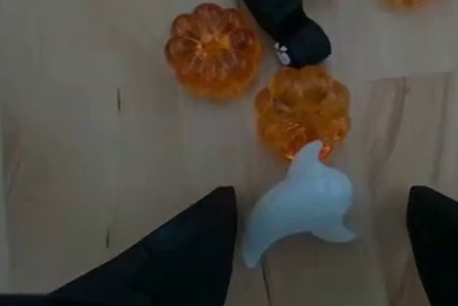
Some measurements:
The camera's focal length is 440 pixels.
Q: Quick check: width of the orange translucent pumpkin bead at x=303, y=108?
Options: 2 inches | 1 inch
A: 1 inch
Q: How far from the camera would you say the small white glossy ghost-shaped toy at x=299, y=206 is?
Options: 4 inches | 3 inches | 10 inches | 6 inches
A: 4 inches
